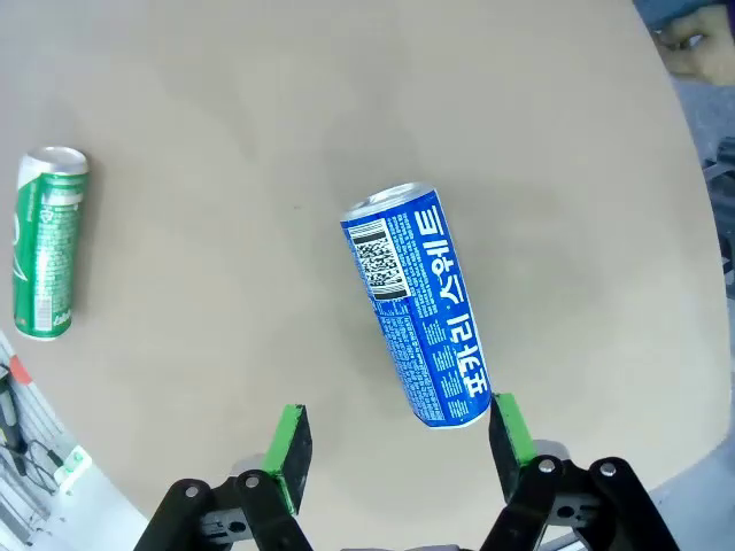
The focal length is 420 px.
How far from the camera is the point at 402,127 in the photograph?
21.0 centimetres

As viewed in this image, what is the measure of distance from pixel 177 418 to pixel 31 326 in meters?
0.133

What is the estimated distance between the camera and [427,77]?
0.200 metres

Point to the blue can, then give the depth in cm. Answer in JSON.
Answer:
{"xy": [419, 304], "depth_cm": 19.4}

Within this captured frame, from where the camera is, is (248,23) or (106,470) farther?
(106,470)

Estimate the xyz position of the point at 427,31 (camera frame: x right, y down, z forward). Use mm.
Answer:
(29, -135, 192)

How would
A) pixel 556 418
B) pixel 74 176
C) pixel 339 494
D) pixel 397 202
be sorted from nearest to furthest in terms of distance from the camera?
pixel 397 202 < pixel 74 176 < pixel 556 418 < pixel 339 494

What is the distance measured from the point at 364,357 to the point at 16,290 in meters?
0.245

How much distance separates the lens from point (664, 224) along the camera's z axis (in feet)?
0.702

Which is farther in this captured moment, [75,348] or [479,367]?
[75,348]

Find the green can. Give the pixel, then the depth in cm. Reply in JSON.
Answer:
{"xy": [45, 258], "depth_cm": 21.0}

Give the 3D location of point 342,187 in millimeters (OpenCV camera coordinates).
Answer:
(-16, -53, 222)

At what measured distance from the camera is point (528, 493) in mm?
83

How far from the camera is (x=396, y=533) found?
0.312 m

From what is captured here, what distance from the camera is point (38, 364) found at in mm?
288

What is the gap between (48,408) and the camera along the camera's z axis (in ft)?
1.467

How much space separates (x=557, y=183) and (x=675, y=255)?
0.101m

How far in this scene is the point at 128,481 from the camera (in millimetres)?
325

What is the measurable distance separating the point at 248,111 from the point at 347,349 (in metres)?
0.153
